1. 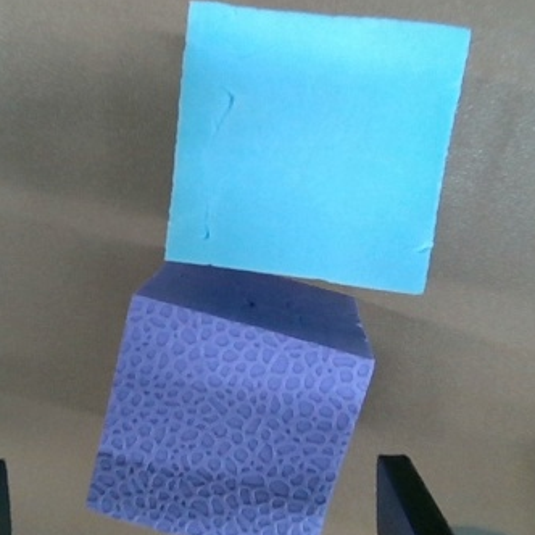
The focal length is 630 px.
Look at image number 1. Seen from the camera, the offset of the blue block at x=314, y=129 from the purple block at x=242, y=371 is 0.02 m right, 0.06 m up and 0.01 m back.
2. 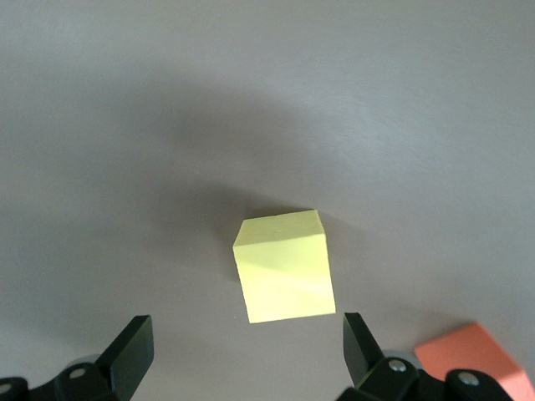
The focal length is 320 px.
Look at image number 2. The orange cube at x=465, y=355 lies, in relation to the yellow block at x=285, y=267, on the right side of it in the image.
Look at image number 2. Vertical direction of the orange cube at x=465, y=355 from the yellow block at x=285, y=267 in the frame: down
